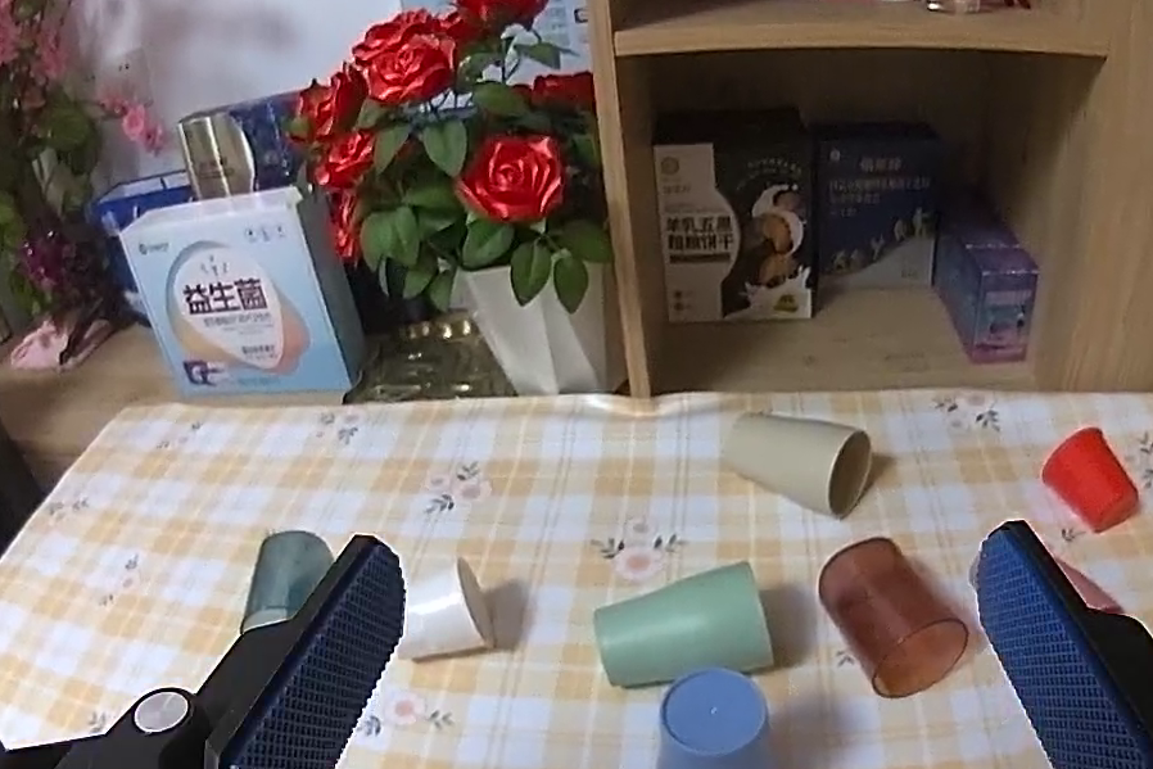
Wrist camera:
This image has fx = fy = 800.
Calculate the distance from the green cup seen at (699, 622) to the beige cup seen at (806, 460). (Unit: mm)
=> 175 mm
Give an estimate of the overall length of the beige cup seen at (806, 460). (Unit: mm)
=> 122 mm
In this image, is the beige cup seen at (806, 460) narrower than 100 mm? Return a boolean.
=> true
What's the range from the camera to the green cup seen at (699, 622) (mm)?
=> 462 mm
